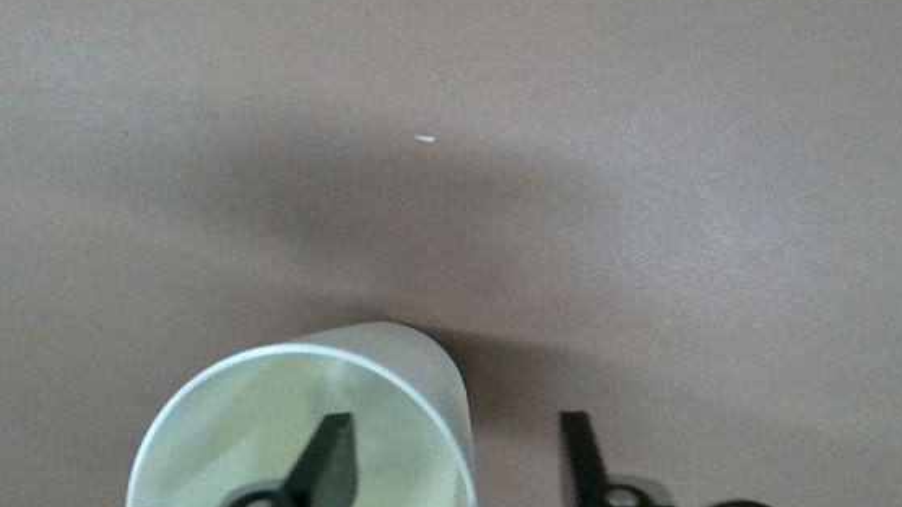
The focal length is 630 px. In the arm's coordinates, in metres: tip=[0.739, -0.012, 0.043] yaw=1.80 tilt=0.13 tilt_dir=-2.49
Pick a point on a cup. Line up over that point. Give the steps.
Cup: at (238, 426)
Spot straight below the gripper: (465, 410)
Offset right in the image ≈ -0.057 m
Offset up in the image ≈ 0.005 m (as if seen from straight overhead; perspective puts the point's pixel below the landing spot)
Image right, in the arm's axes = (cos(yaw), sin(yaw)) = (cos(1.80), sin(1.80)) = (-0.227, 0.974)
Image up, in the arm's axes = (-sin(yaw), cos(yaw)) = (-0.974, -0.227)
Move = offset right * image right + offset up * image up = -0.057 * (-0.227, 0.974) + 0.005 * (-0.974, -0.227) = (0.008, -0.057) m
Goal = tip + move = (0.739, -0.012) + (0.008, -0.057) = (0.747, -0.069) m
Length of the move = sqrt(0.008^2 + (-0.057)^2) = 0.058 m
Already lined up (within 0.02 m)? 0.058 >= 0.02, so no
